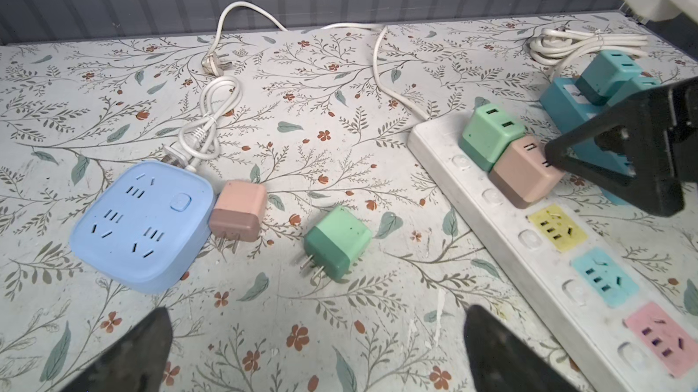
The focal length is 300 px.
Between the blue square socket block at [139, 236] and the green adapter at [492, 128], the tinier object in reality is the green adapter.
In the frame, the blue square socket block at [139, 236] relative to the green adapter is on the left.
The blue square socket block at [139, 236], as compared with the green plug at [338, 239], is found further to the left in the image.
